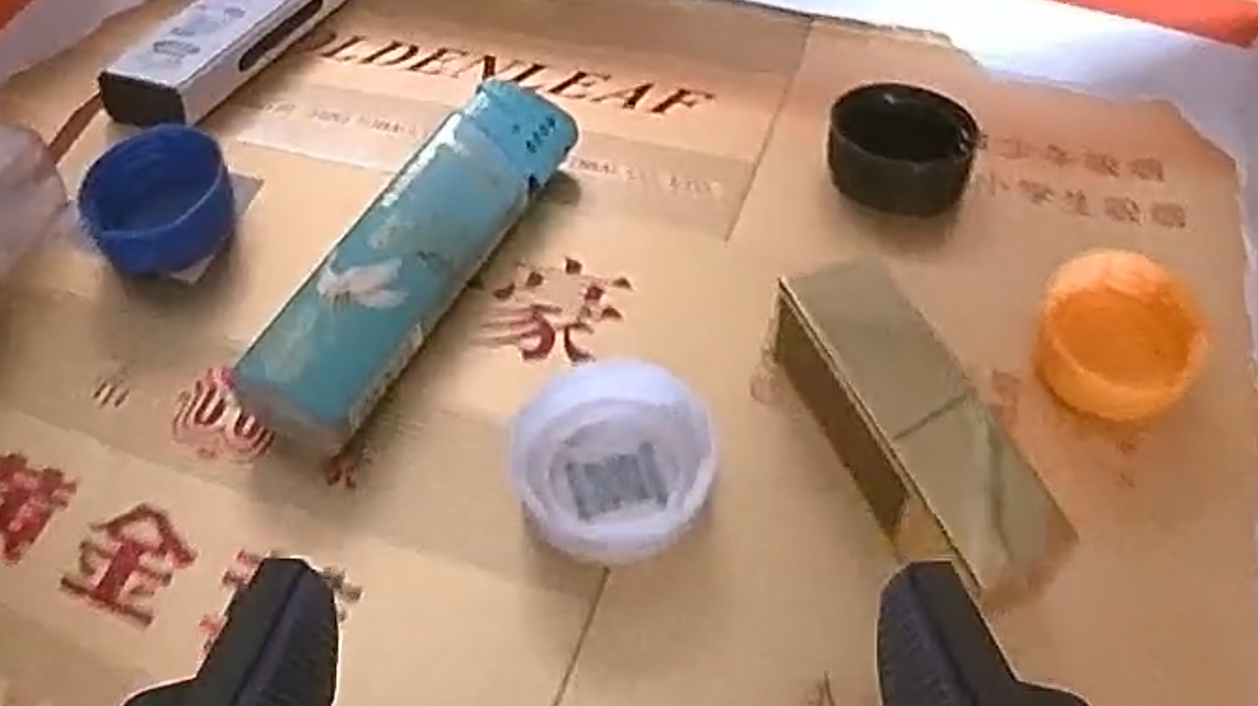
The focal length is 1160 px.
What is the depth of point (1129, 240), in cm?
21.3
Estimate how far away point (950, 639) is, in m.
0.099
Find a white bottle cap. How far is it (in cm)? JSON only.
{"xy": [612, 451], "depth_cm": 17.0}
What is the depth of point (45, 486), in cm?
18.0
